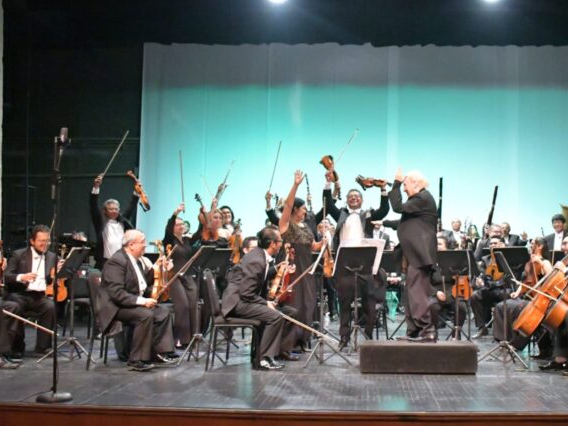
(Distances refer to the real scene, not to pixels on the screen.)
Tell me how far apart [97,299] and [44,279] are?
0.85m

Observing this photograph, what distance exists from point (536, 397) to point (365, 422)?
1.48 meters

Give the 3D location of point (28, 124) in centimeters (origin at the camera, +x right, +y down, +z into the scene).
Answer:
(-421, -146, 1369)

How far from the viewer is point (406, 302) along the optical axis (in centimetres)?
705

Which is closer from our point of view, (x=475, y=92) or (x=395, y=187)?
(x=395, y=187)

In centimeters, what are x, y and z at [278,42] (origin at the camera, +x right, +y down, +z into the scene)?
(-9, -278, 1345)

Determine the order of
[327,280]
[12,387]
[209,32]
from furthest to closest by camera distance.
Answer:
[209,32] > [327,280] > [12,387]

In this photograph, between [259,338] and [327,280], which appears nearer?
[259,338]

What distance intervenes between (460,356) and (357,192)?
7.68 feet

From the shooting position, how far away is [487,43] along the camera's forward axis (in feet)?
43.2

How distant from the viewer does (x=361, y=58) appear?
44.4 ft

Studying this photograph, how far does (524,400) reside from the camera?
17.7 ft

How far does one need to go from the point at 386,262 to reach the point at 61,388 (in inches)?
139

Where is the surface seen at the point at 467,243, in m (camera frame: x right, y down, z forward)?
(1.85, 0.31, 8.29)

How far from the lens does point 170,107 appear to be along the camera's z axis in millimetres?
13729

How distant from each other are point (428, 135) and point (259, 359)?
7.39 meters

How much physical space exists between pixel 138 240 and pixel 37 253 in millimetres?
1178

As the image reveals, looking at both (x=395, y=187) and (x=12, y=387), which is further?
(x=395, y=187)

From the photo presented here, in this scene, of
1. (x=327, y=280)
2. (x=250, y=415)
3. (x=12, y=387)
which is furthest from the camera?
(x=327, y=280)

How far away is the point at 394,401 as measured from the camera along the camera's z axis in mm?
5360

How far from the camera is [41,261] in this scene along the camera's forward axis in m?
7.62

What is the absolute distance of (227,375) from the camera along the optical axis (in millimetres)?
6595

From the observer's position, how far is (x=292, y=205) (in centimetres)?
782
